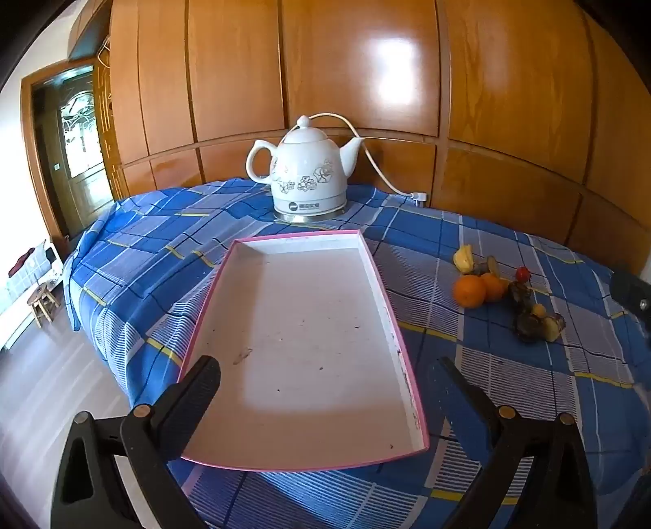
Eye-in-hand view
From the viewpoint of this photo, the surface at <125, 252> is 0.44 metres away.
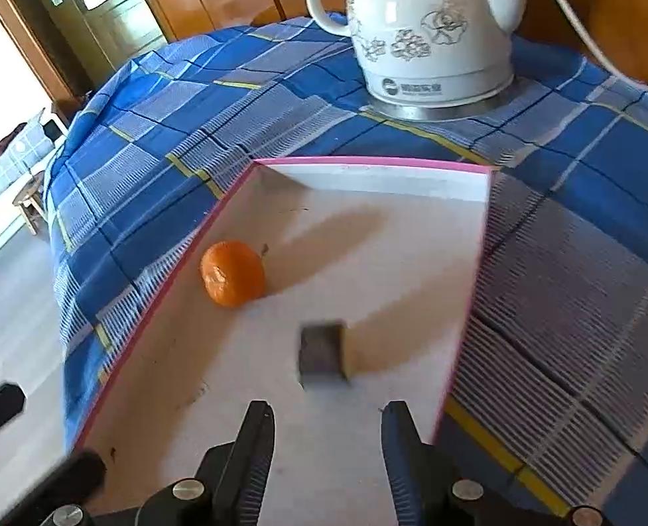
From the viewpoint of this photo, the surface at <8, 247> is 1.88 metres away.
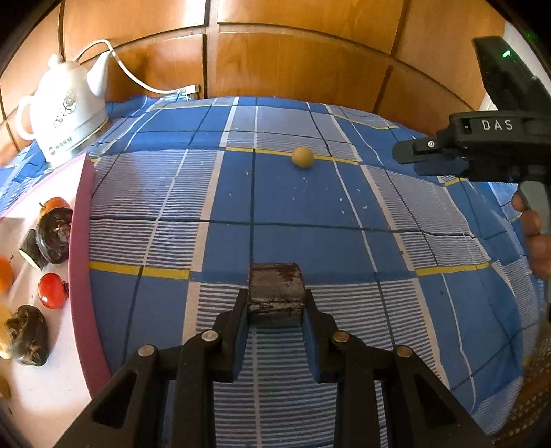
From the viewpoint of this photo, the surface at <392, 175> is 0.24 metres away.
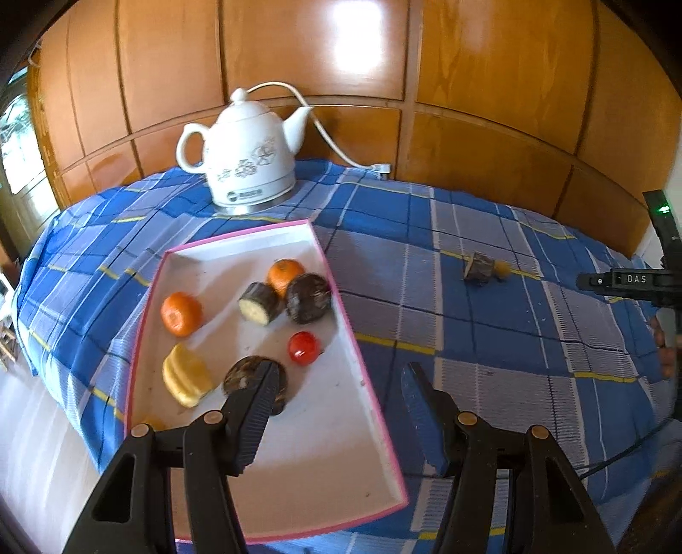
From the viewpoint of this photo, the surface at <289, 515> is 0.13 metres away.
